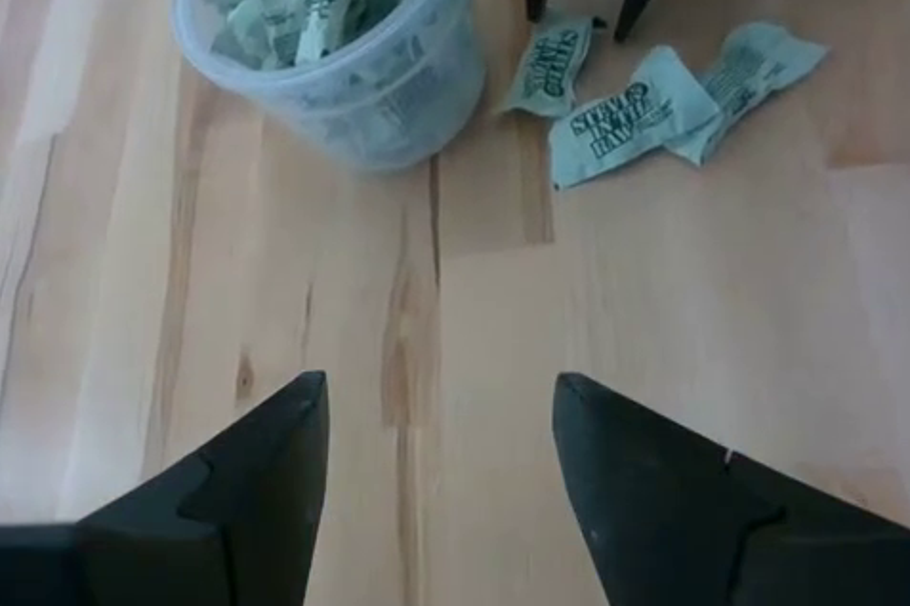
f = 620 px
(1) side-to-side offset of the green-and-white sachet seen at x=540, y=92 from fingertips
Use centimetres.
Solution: right by 4.9cm
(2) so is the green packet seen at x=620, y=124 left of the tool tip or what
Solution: no
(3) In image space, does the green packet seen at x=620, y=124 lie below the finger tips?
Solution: no
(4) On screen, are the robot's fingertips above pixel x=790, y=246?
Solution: no
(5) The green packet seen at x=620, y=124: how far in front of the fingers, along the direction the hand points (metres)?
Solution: roughly 0.130m
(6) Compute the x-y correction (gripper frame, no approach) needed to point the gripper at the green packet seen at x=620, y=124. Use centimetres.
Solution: right by 7.3cm, up by 3.8cm
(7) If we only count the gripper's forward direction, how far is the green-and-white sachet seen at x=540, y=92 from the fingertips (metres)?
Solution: roughly 0.154m
